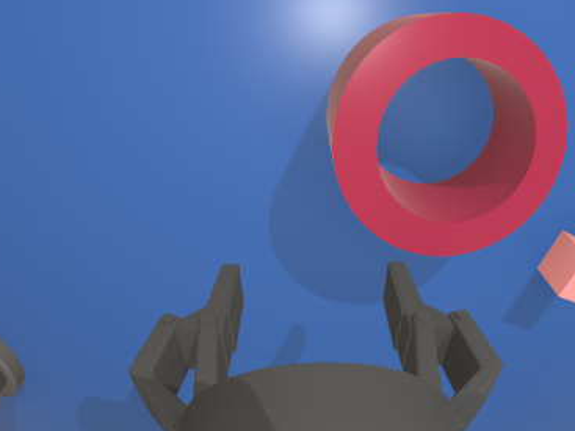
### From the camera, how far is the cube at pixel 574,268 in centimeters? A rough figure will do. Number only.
21

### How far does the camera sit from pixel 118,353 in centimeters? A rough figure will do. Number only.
30

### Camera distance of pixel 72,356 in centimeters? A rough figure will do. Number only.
31

